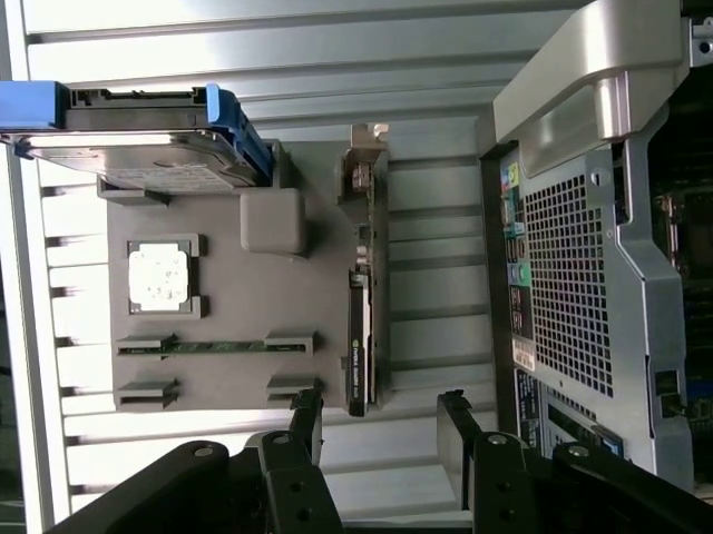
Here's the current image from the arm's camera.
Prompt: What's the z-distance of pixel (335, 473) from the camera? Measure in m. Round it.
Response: approx. 0.35 m

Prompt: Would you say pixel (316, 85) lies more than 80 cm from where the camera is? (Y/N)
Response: N

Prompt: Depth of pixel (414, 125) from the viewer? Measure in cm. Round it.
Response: approx. 35 cm

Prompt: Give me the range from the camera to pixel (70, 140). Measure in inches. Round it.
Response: approx. 8 in

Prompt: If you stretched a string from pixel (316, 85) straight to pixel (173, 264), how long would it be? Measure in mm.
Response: approx. 177 mm

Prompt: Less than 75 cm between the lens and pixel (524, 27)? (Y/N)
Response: Y

